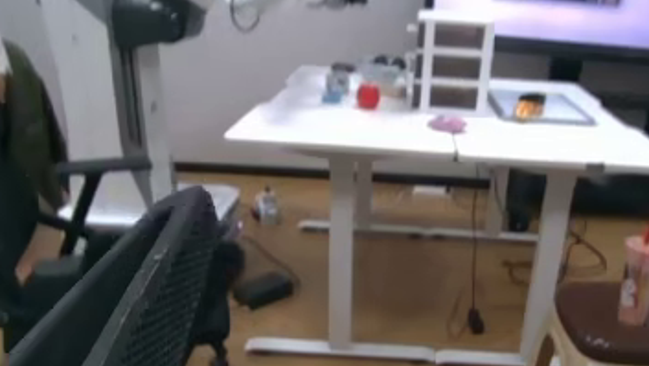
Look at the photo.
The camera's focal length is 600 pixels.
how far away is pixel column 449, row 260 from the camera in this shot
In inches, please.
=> approximately 96.9in
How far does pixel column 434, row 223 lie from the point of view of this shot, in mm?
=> approximately 2827mm
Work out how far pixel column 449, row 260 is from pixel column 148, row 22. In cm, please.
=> approximately 142.8cm
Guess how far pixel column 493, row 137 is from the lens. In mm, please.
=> approximately 1619mm
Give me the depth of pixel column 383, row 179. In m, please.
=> approximately 3.372m
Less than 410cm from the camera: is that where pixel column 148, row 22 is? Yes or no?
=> yes
